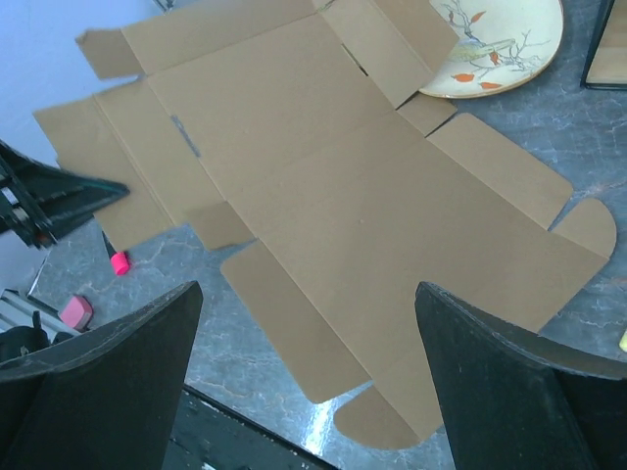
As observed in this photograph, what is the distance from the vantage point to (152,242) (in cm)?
62.8

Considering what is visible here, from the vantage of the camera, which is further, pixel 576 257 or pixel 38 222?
pixel 576 257

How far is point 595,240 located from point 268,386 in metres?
0.396

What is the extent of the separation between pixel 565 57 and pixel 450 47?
0.136 metres

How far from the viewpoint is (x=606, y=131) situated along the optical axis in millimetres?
415

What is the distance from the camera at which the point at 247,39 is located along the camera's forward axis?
486mm

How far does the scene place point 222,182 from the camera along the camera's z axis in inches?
16.39

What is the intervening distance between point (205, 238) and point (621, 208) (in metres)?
0.425

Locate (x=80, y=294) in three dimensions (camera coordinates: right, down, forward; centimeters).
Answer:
(-39.8, 10.0, 65.5)

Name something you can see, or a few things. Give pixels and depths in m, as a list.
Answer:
- whole sheet (323, 176): 0.448 m

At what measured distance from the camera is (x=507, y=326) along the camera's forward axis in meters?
0.097

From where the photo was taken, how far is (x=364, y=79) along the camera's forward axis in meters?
0.517

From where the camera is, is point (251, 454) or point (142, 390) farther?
point (251, 454)

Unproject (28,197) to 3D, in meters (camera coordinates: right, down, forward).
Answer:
(-0.248, -0.034, 0.332)

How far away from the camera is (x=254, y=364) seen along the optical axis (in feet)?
1.601

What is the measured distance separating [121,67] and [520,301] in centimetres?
49.6

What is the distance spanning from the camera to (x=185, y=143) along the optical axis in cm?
41.9

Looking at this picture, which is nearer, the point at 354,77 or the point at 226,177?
the point at 226,177
